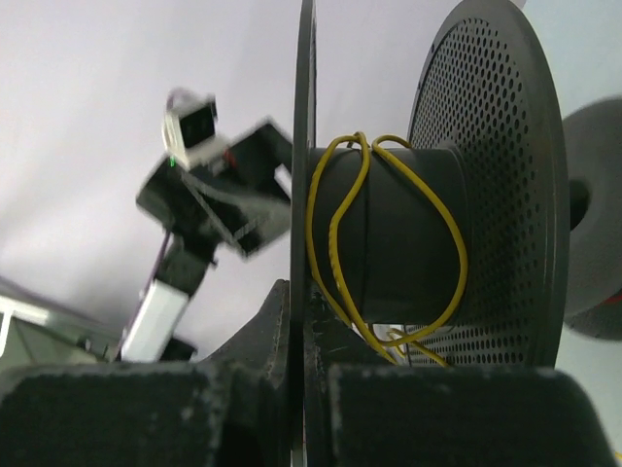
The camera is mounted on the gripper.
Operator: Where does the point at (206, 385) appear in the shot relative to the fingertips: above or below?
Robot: below
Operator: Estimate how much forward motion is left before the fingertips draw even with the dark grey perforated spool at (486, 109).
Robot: 2.2 inches
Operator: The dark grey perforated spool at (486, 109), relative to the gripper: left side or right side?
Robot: right
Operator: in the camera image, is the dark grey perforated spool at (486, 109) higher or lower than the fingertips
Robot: higher
